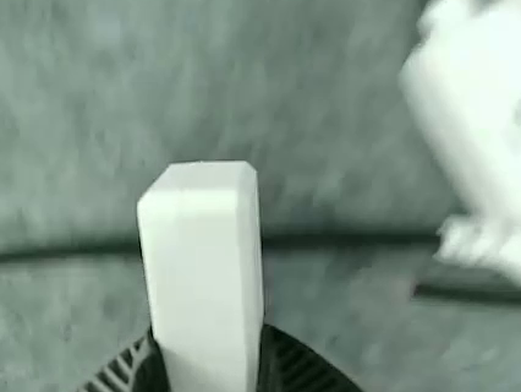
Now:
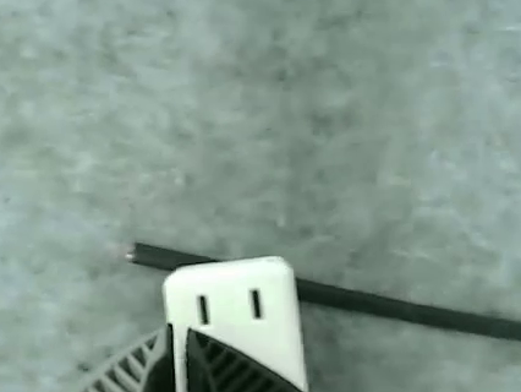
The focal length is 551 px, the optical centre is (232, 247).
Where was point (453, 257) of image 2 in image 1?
[277, 179]
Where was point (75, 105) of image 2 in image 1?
out of view
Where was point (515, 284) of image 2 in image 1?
[348, 192]
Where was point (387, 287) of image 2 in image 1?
hidden
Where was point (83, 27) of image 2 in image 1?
out of view
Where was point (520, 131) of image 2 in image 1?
[330, 24]
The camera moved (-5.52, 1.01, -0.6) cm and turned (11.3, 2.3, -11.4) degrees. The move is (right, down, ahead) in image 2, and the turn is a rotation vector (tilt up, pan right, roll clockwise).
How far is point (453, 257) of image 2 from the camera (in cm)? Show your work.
Match in image 1: (277, 179)
Lens distortion: small
Without the rotation = (277, 179) rotated by (-11.3, -2.3, 11.4) degrees = (256, 295)
Disparity in x = 256 − 453 = -197 px
Pixels from centre = 256 − 232 = 24 px
Depth = (focal length × move right − pixels from centre × move ahead) ÷ disparity = (551 × (-5.52) − 24 × (-0.6)) ÷ (-197) = (-3041.52 − (-14.4)) ÷ (-197) = -3027.12 ÷ (-197) = 15.4 cm
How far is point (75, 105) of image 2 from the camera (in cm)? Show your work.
Match in image 1: out of view, so can't triangulate
Estimated depth ≈ 14.3 cm
